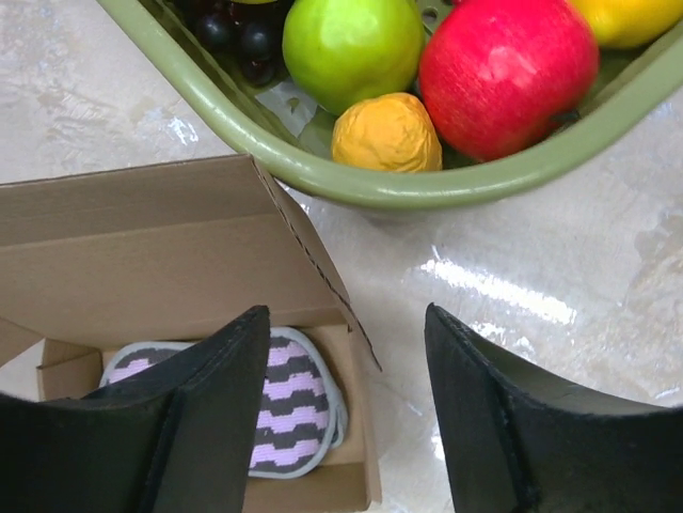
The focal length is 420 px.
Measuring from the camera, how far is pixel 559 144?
0.321ft

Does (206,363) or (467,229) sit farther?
(467,229)

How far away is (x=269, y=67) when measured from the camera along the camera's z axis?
0.251m

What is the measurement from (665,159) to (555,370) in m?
0.146

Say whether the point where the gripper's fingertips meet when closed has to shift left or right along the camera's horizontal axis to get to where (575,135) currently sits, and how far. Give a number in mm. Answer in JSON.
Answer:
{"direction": "right", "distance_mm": 54}

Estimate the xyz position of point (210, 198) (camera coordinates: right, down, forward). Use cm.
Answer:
(-3.9, -1.8, 11.7)

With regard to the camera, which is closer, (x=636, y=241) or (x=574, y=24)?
(x=574, y=24)

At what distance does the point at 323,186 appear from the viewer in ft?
0.344

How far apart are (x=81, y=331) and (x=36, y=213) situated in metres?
0.139

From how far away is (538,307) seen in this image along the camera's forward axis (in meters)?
0.258

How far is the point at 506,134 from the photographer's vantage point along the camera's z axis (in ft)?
0.604

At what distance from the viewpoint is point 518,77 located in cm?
16.9

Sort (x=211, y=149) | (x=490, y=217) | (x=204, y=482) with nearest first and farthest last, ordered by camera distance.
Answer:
(x=204, y=482) < (x=490, y=217) < (x=211, y=149)

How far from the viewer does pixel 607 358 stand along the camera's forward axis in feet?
0.826

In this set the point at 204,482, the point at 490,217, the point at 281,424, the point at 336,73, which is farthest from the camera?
the point at 490,217

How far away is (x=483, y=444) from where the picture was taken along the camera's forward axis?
8.3cm

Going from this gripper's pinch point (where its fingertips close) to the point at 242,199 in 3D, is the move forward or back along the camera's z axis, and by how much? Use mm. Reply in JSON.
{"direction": "back", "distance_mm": 31}

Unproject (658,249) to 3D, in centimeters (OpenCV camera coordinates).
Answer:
(18.8, -0.8, 25.2)

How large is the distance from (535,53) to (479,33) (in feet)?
0.081

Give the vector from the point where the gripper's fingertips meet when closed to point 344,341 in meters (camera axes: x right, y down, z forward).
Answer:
(-0.002, 0.032, 0.120)

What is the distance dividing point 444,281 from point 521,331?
0.056 m

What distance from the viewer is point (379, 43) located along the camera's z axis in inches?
7.60

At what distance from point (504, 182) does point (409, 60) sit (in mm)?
134

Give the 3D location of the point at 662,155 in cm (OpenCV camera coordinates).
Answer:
(19.2, -6.6, 25.5)

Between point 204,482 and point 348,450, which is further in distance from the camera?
point 348,450

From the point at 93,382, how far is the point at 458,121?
0.883 feet

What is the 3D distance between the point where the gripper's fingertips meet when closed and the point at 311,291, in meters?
0.056
